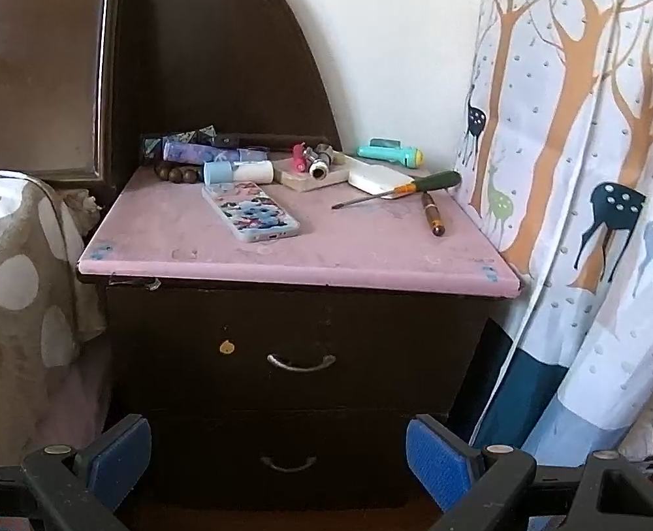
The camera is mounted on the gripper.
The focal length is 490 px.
- pixel of the patterned phone case: (252, 211)
- point (99, 283) z distance from camera: 18.2 inches
- pixel of the green-handled screwdriver: (399, 191)
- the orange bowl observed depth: not found
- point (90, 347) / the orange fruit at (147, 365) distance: not in the image
